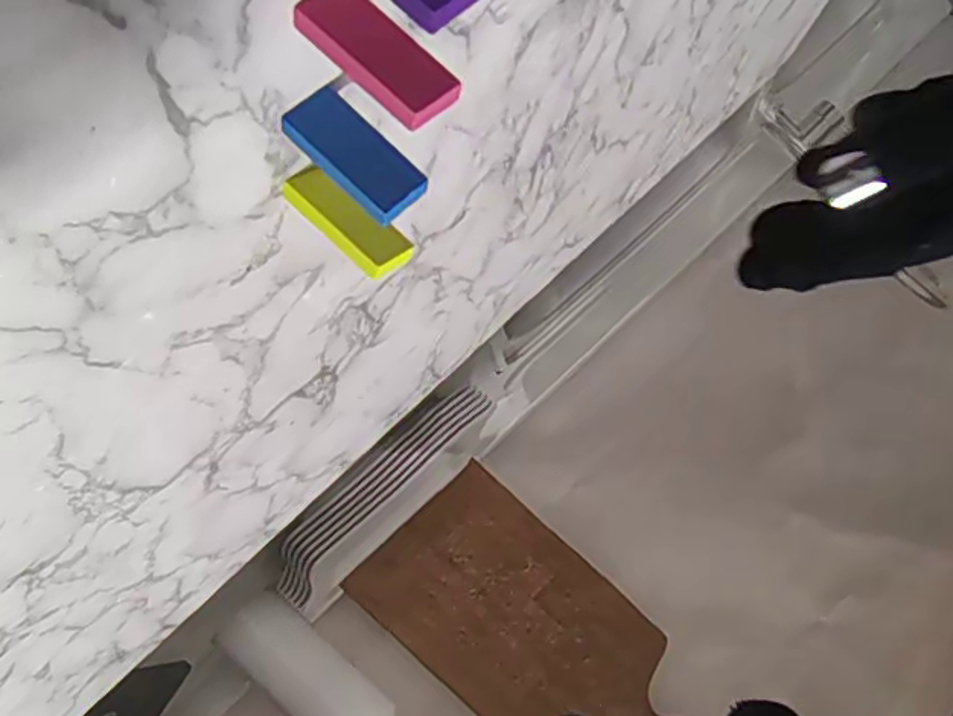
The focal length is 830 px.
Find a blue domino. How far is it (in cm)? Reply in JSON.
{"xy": [337, 136], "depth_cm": 25.1}
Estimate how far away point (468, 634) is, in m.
0.699
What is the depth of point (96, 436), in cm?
30.1
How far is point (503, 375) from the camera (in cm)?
78.1
